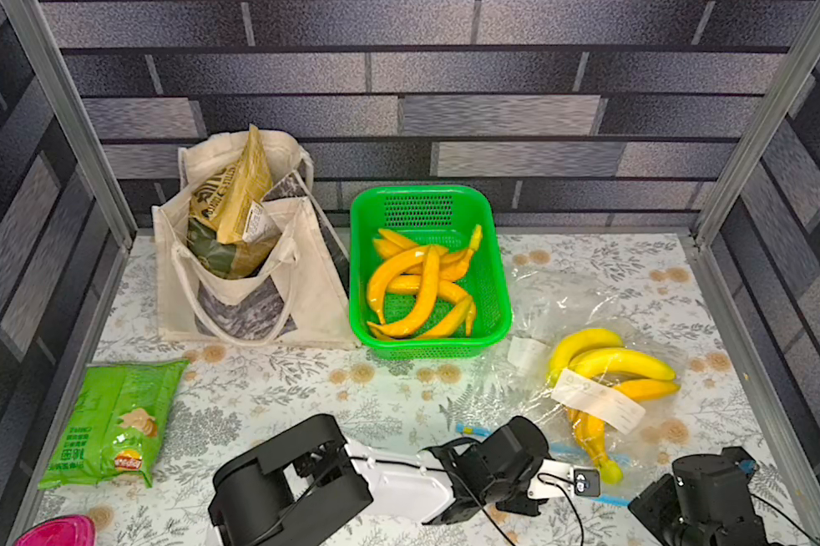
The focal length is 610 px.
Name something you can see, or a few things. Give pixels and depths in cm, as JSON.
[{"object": "green chips bag", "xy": [118, 417], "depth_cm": 90.4}, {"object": "snack packets in tote", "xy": [222, 199], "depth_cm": 95.1}, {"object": "green plastic basket", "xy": [437, 216], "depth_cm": 121.5}, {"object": "beige canvas tote bag", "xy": [296, 294], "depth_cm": 92.0}]
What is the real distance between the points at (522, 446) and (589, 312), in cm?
45.7
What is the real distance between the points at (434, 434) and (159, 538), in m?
0.427
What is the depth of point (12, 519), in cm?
91.6
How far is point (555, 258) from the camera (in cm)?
119.0
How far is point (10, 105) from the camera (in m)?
0.896
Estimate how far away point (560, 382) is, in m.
0.936
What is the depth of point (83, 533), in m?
0.757
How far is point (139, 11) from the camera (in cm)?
92.3
